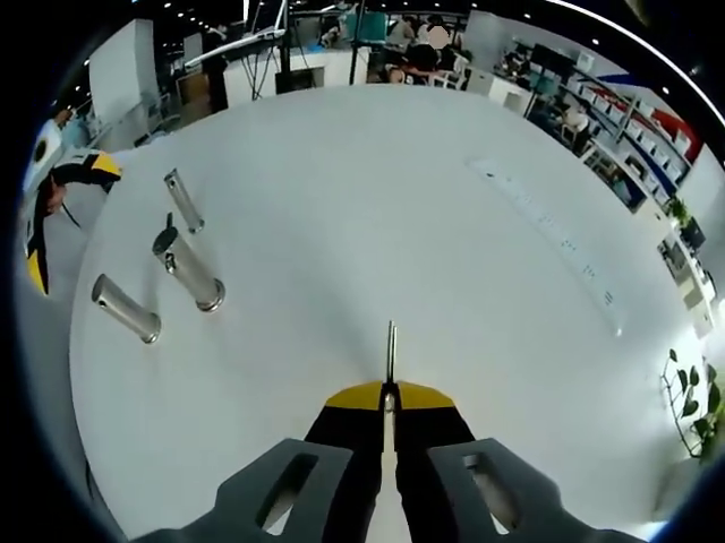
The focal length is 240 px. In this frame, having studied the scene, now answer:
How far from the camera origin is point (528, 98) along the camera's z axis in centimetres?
222.7

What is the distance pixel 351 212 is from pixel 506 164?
0.28m

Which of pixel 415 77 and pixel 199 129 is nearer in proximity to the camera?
pixel 199 129

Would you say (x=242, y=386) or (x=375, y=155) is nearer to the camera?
(x=242, y=386)

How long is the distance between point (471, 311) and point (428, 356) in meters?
0.05

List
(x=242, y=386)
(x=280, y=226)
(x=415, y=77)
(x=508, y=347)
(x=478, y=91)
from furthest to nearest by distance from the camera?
(x=478, y=91)
(x=415, y=77)
(x=280, y=226)
(x=508, y=347)
(x=242, y=386)

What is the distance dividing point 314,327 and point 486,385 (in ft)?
0.39

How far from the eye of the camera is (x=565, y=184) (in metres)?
0.33

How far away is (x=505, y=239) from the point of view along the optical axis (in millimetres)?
212

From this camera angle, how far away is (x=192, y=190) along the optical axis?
0.680 ft

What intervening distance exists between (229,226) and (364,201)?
12.6cm

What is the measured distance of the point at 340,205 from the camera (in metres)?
0.21

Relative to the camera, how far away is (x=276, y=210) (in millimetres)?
197

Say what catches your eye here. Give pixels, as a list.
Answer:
- bare pin [126,309]

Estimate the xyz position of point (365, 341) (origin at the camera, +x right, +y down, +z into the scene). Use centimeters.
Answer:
(-0.7, 4.1, 14.5)

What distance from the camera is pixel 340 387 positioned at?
0.13 m

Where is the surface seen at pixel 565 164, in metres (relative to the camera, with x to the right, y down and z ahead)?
(0.476, -0.281, 0.415)

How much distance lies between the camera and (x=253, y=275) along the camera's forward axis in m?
0.16
